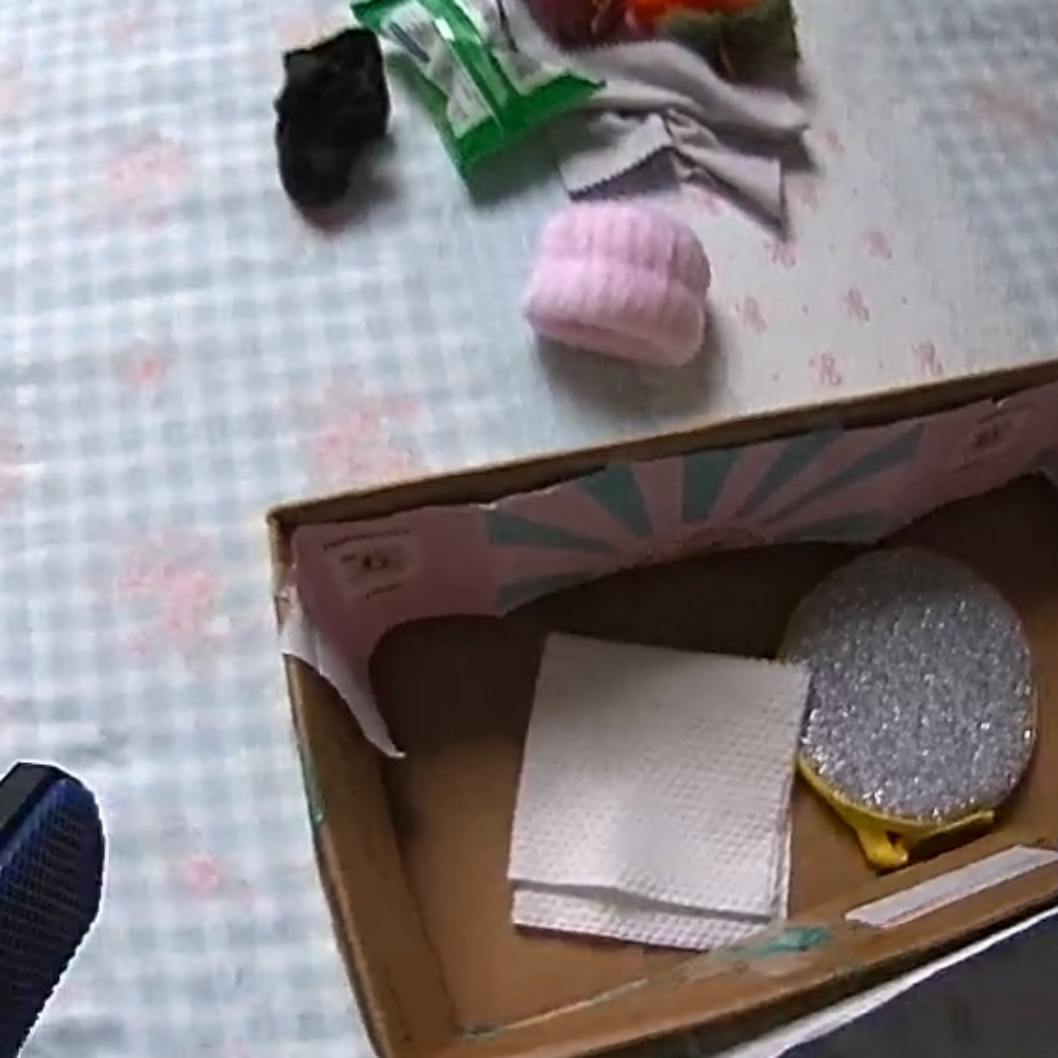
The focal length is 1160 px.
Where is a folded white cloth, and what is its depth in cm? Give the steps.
Position in the image: (655, 795)
Edges: (519, 779), (790, 812)
Apparent size = √((790 - 519)² + (812 - 779)²) = 273 px
Actual size ≈ 9.8 cm
Distance from the camera = focal length × actual size / apparent size = 1160 × 9.8 / 273 = 41.6 cm
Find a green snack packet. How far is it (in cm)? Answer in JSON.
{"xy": [473, 58], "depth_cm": 49.1}
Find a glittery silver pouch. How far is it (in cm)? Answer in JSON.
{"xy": [916, 700], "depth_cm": 40.2}
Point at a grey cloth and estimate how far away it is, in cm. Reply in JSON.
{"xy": [692, 120], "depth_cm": 52.5}
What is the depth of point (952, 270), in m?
0.515
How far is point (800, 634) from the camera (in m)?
0.420
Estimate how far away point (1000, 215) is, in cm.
53.0
